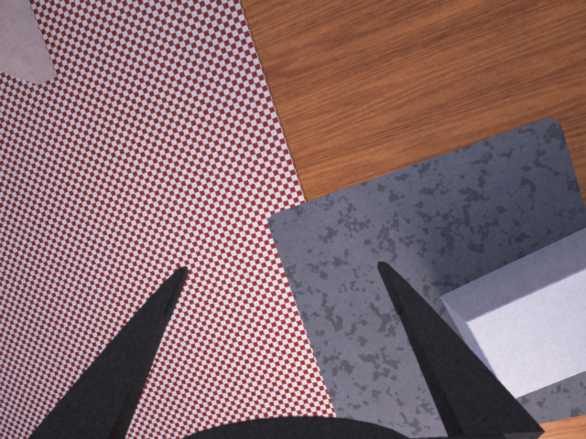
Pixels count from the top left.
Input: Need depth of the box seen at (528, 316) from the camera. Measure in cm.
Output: ~19 cm
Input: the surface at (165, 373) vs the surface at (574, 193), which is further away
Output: the surface at (165, 373)
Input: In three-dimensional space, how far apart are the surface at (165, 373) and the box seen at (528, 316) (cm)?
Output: ~127 cm
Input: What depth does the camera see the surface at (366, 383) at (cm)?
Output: ~27 cm
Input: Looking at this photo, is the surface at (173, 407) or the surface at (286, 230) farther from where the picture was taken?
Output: the surface at (173, 407)
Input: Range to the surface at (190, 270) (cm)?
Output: ~106 cm
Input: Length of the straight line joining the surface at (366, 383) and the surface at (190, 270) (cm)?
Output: ~92 cm
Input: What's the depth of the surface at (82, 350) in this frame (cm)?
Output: ~116 cm
